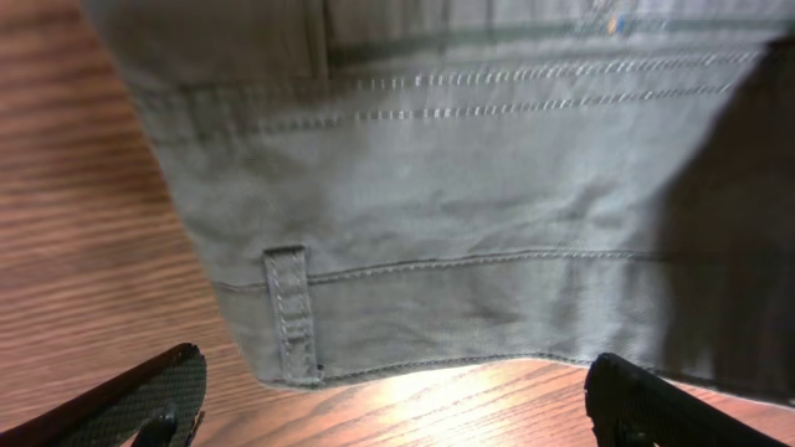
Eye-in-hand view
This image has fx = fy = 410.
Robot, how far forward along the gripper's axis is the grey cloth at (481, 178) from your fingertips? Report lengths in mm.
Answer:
The grey cloth at (481, 178): 47mm.
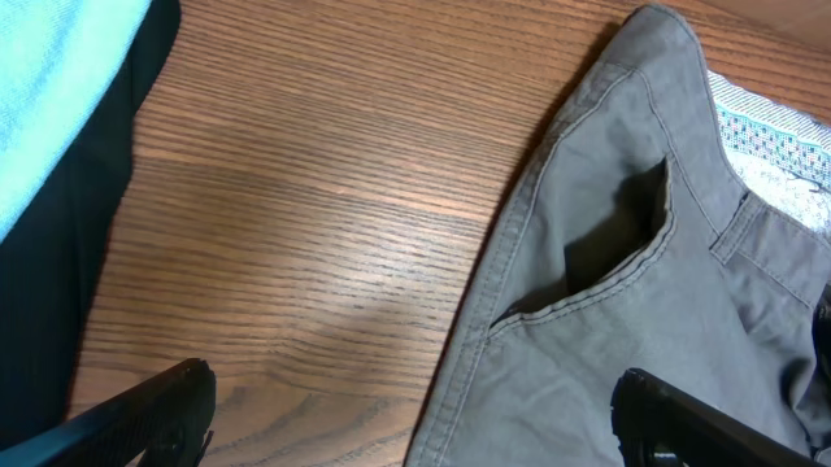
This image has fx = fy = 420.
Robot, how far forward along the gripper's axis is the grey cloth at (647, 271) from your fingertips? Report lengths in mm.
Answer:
The grey cloth at (647, 271): 118mm.
